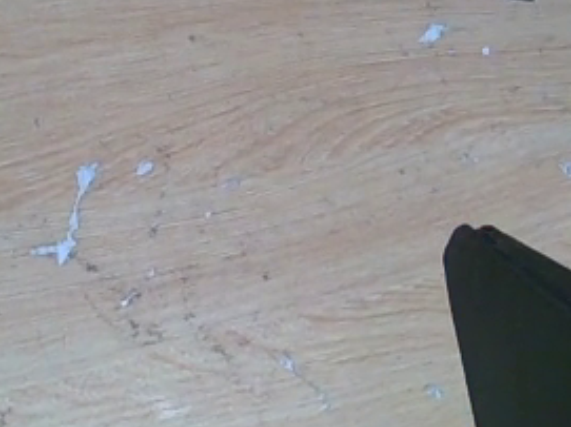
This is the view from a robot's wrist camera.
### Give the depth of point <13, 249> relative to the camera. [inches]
11.5

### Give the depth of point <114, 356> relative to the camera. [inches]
12.5

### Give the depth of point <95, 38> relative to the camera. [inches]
12.0

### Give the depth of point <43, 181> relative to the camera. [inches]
11.7

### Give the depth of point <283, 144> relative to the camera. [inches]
13.9

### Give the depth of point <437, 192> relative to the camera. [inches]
15.8

